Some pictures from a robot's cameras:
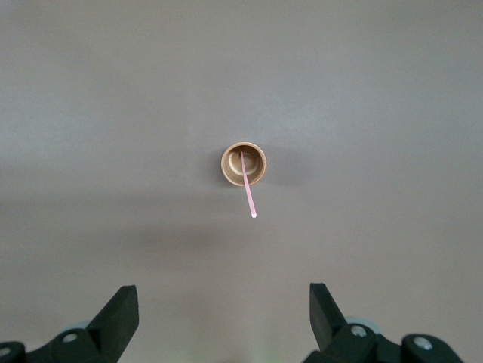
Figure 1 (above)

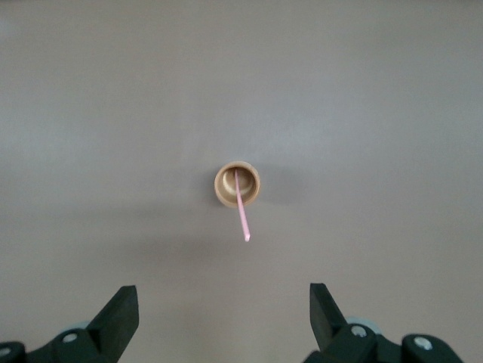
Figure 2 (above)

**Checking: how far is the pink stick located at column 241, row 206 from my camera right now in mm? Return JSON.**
{"value_mm": 533}

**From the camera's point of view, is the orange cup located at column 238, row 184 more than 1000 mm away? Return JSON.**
{"value": false}

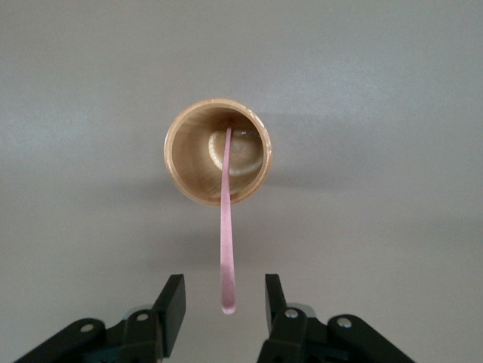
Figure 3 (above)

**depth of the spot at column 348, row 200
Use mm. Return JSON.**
{"value_mm": 332}

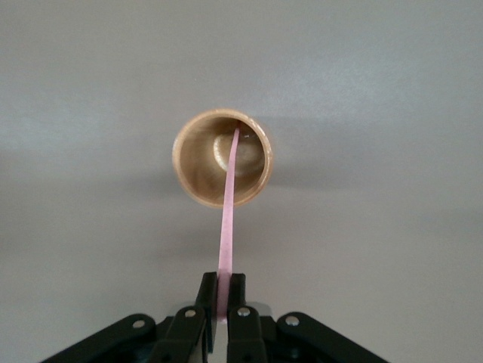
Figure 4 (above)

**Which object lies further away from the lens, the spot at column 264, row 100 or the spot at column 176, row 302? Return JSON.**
{"value": "spot at column 176, row 302"}

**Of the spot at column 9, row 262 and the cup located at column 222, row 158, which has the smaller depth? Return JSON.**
{"value": "cup located at column 222, row 158"}

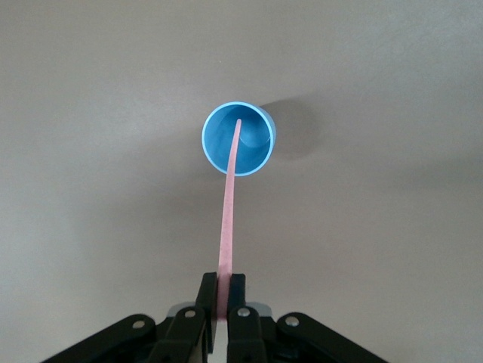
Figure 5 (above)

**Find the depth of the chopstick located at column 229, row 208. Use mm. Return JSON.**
{"value_mm": 204}

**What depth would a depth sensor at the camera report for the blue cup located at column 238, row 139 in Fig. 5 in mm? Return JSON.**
{"value_mm": 302}

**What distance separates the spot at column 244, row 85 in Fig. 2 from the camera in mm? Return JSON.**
{"value_mm": 628}

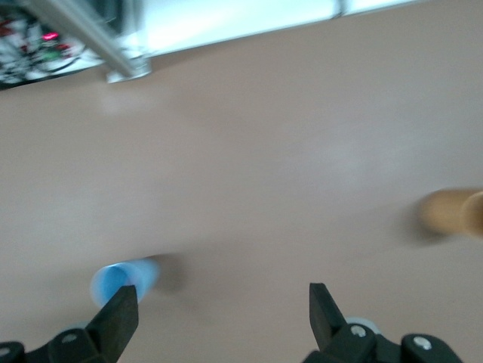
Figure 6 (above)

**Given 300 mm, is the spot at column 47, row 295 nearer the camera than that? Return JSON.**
{"value": false}

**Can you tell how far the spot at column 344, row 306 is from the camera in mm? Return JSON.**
{"value_mm": 557}

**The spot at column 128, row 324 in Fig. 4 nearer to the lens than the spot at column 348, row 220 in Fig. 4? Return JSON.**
{"value": true}

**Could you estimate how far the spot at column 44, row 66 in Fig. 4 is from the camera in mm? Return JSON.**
{"value_mm": 371}

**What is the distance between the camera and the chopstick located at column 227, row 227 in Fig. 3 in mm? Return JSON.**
{"value_mm": 197}

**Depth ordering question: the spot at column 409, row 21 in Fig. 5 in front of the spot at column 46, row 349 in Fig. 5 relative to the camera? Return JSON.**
{"value": true}

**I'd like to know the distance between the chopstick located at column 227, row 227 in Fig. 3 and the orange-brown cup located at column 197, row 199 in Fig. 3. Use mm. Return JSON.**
{"value_mm": 48}

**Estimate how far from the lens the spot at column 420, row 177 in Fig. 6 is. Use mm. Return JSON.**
{"value_mm": 554}

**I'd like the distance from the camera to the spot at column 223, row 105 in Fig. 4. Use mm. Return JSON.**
{"value_mm": 351}

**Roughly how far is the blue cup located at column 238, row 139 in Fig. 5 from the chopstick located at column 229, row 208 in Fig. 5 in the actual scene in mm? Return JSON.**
{"value_mm": 116}

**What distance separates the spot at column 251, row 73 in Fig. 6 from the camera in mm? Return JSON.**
{"value_mm": 588}

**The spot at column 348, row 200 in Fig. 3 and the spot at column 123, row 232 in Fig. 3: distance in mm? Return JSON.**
{"value_mm": 279}

